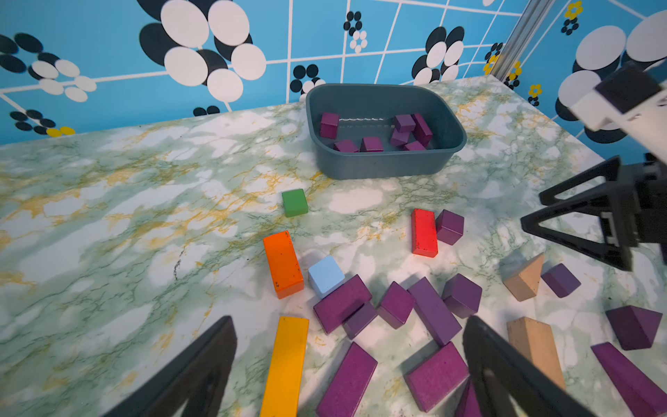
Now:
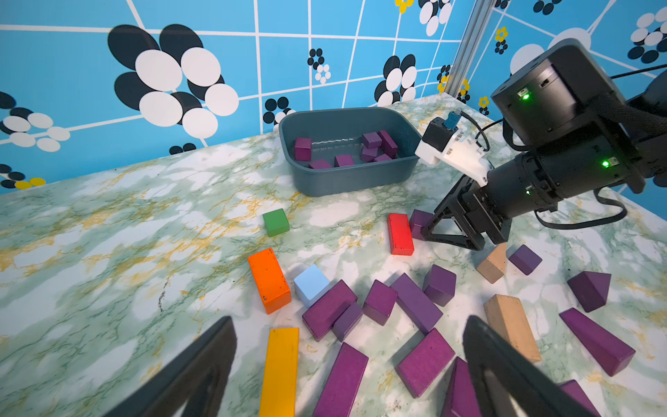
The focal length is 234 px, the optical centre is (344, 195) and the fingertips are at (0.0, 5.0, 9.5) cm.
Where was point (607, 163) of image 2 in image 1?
out of view
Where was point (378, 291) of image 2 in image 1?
[395, 293]
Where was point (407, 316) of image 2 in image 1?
[423, 323]
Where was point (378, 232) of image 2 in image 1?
[401, 227]
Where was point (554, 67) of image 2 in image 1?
out of view
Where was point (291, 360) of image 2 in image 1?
[298, 352]
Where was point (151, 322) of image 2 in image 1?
[166, 289]
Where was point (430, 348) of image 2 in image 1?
[444, 363]
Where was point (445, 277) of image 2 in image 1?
[471, 291]
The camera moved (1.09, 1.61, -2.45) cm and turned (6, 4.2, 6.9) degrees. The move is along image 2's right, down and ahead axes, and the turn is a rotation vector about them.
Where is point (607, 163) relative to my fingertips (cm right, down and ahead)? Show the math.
In image 1: out of view, so can't triangulate
Estimated depth: about 19.1 cm
Right of the camera: about 21.6 cm
Down from the camera: about -2.4 cm
From the fingertips = (right, down, depth) - fingertips = (21.6, -2.4, 19.1) - (0.0, 5.0, 9.5) = (21.6, -7.4, 9.6) cm
Is that point where the fingertips would close? no
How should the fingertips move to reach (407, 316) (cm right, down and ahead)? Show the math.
In image 1: (423, 323)
Lens distortion: small
Corrected for the turn = (423, 323) rotated by (-6, -4.2, -6.9) degrees = (425, 343)
Disparity in y = 343 - 316 = 27 px
Pixels from centre = 343 - 195 = 148 px
Depth = (focal length * move down - pixels from centre * move ahead) / disparity = (234 * 1.61 - 148 * (-2.45)) / 27 = (376.74 - (-362.6)) / 27 = 739.34 / 27 = 27.4 cm
Right of the camera: about 7.4 cm
Down from the camera: about 13.2 cm
From the fingertips = (right, down, depth) - fingertips = (7.4, 13.2, 27.4) - (0.0, 5.0, 9.5) = (7.4, 8.2, 17.9) cm
Is that point where the fingertips would close? no
